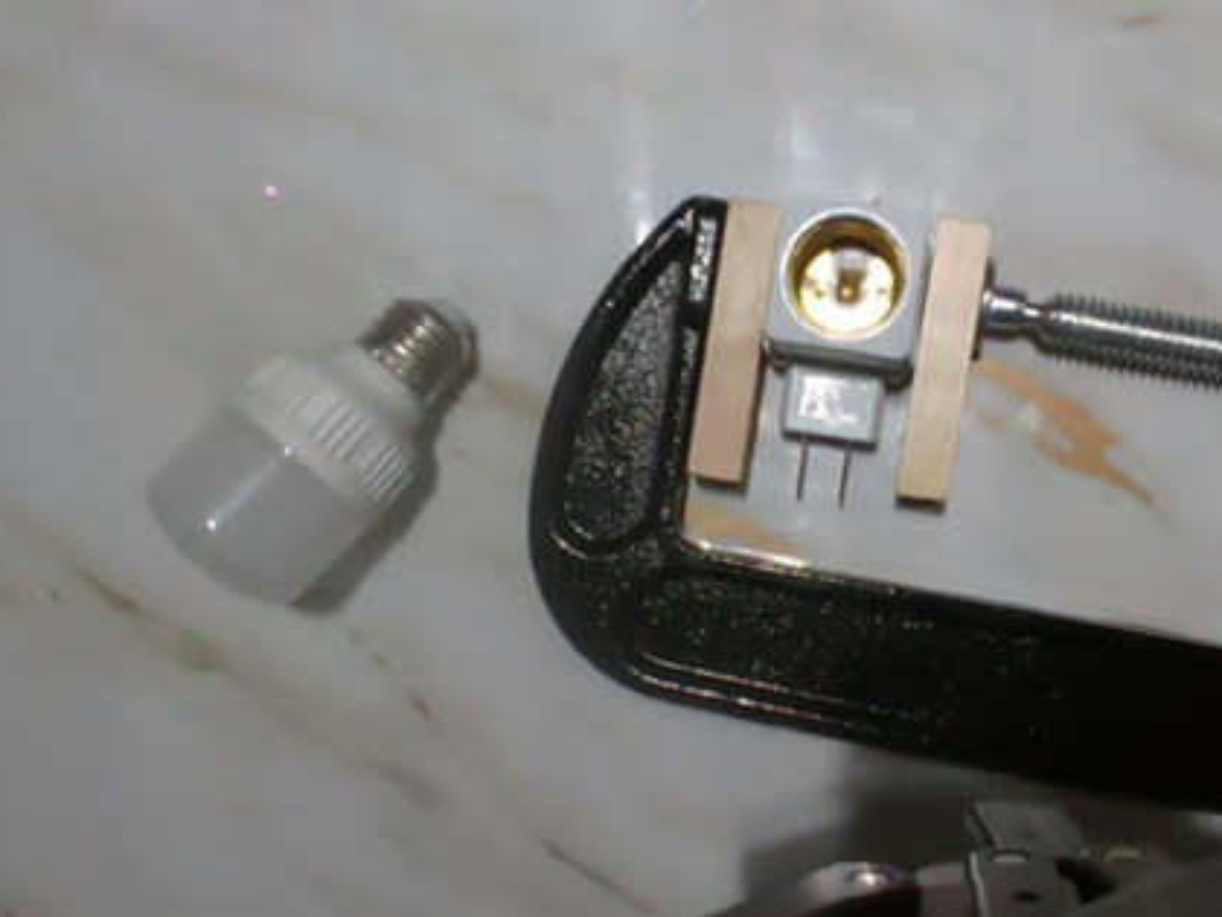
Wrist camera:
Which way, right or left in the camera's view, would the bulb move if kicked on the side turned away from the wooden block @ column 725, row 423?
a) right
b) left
a)
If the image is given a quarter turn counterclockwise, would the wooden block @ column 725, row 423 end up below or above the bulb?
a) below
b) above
b)
